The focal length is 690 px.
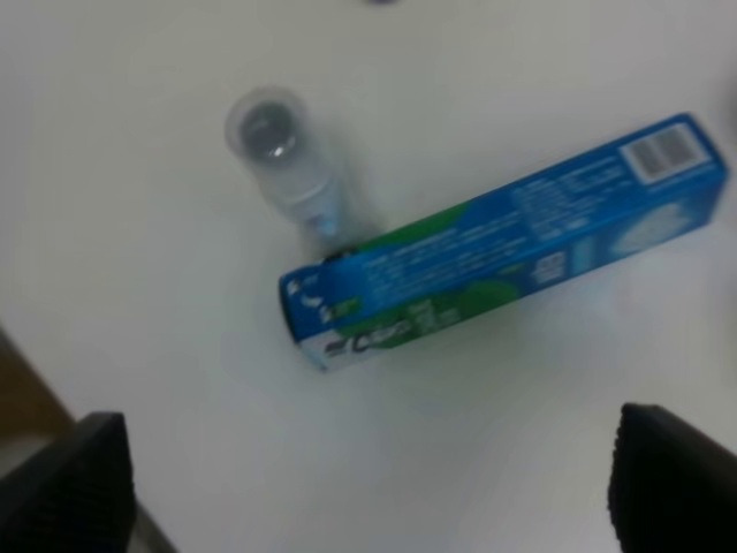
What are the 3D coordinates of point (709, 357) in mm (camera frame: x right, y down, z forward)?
(169, 38, 344)

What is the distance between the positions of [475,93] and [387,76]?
2.44 inches

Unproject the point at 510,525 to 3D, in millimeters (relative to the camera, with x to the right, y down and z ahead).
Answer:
(68, 115, 330)

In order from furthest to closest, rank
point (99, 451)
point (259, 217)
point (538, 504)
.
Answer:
point (259, 217) > point (538, 504) > point (99, 451)

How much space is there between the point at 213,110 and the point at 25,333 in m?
0.19

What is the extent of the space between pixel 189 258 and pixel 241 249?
3.4cm

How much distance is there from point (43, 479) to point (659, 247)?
0.35 metres

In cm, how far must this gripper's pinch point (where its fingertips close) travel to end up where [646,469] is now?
4.1

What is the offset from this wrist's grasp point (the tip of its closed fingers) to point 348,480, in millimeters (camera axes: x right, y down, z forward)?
(-14, 71, 236)

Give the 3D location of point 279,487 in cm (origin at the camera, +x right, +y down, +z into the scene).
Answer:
(-4.5, 10.7, 36.2)

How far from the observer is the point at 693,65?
1.378 feet

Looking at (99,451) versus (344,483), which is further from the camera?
(344,483)

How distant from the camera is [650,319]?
35.8 centimetres

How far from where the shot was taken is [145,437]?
1.284ft

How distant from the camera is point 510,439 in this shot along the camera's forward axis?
347mm

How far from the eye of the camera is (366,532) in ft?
1.12

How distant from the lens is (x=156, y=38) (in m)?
0.53

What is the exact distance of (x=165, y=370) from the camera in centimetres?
40.7

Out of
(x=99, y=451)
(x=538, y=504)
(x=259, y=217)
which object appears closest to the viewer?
(x=99, y=451)

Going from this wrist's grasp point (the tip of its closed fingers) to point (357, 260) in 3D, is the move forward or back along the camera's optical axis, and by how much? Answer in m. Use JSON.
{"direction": "forward", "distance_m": 0.223}

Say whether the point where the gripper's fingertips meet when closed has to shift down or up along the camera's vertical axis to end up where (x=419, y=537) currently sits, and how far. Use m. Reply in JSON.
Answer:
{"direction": "down", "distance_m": 0.093}

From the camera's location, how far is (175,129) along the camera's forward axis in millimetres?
487

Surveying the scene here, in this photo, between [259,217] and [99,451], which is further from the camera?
[259,217]

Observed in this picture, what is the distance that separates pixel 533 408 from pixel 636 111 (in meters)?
0.19

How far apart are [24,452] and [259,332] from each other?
0.498ft

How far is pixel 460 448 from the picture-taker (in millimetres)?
350
